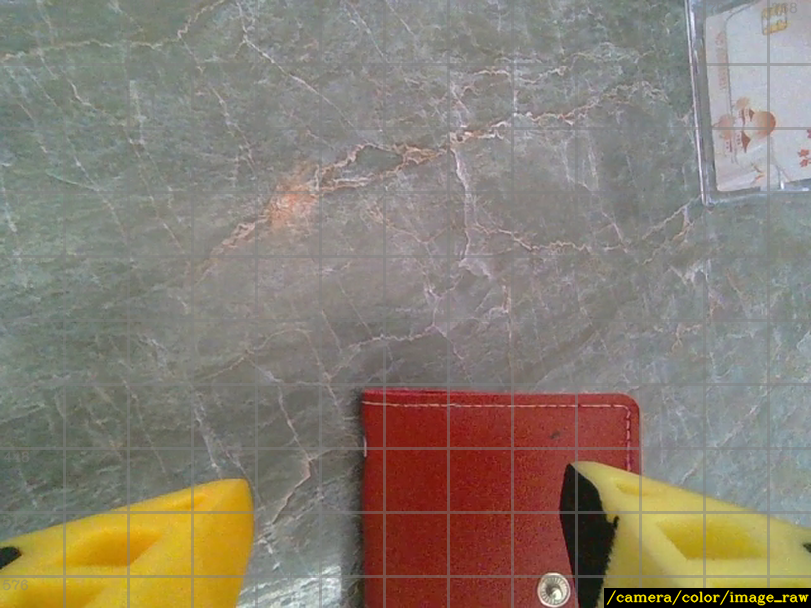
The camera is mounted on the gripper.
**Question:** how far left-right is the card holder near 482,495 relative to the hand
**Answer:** right: 2.1 centimetres

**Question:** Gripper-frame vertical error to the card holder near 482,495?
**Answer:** down: 3.6 centimetres

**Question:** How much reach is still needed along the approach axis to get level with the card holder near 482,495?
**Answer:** 3.2 centimetres

